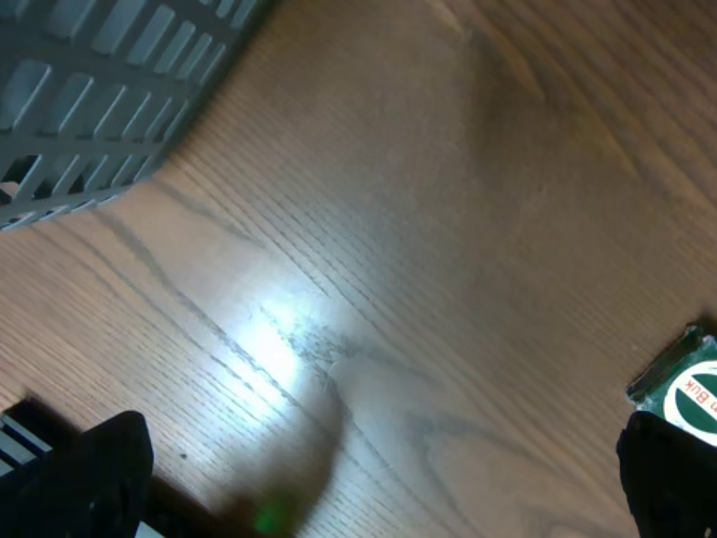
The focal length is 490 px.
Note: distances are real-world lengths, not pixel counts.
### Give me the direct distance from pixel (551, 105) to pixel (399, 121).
Around 93 millimeters.

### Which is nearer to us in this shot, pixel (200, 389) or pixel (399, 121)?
Should be pixel (399, 121).

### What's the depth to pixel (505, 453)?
I'd say 331 millimeters.

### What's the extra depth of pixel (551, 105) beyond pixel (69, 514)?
It's 210 millimeters farther away.

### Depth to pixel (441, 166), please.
The depth is 303 millimeters.

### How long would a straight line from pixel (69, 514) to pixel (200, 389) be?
roughly 284 millimeters

